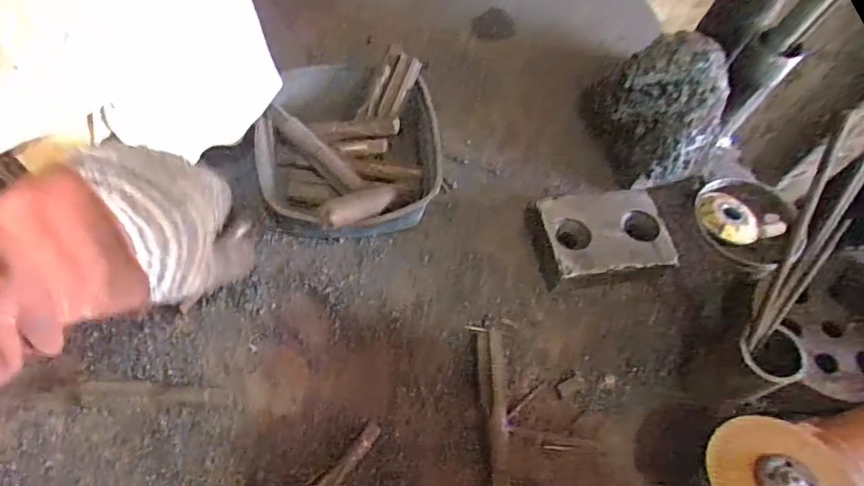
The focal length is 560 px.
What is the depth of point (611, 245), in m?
0.459
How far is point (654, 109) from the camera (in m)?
0.442
